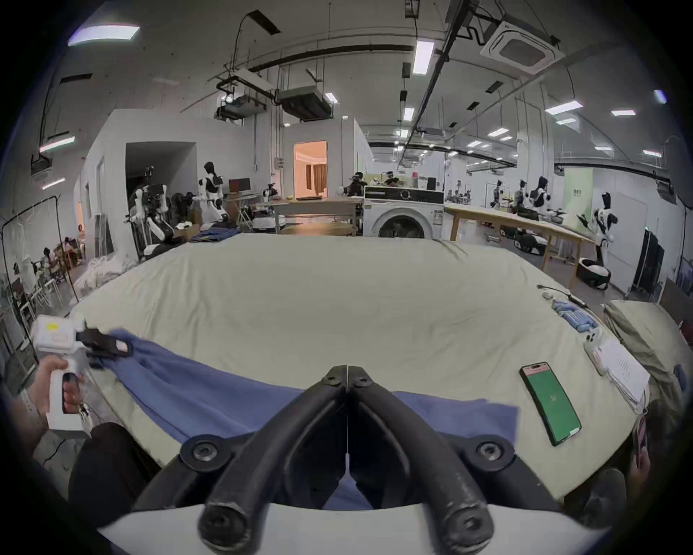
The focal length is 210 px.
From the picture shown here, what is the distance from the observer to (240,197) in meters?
4.289

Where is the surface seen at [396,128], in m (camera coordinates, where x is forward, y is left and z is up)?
(6.081, -1.806, 5.443)

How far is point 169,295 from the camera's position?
46.6 centimetres

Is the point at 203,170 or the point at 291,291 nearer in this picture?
the point at 291,291

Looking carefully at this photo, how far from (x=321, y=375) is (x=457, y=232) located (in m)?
1.518

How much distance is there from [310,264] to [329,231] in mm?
1236

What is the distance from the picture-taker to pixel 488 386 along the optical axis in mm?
240

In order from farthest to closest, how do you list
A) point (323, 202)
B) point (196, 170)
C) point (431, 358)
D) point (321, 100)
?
point (321, 100)
point (196, 170)
point (323, 202)
point (431, 358)

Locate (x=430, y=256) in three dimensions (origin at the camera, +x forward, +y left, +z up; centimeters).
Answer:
(77.7, -33.4, 8.4)

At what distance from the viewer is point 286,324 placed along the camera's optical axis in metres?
0.397

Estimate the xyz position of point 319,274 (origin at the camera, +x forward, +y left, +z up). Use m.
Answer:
(0.618, 0.081, 0.010)

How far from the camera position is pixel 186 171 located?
3.608m

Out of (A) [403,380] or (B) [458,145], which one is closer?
(A) [403,380]

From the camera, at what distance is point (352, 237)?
108.3 cm

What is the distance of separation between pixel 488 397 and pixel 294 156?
7.113 metres

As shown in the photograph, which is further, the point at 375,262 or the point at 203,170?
the point at 203,170

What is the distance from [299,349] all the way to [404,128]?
27.118 feet

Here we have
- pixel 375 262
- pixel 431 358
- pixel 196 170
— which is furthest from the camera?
pixel 196 170

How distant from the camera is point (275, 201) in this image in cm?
174.0

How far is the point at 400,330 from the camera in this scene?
14.95 inches

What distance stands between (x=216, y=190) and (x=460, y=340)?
426.0 cm

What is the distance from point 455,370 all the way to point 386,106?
8364mm

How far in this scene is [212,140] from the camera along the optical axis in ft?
12.189
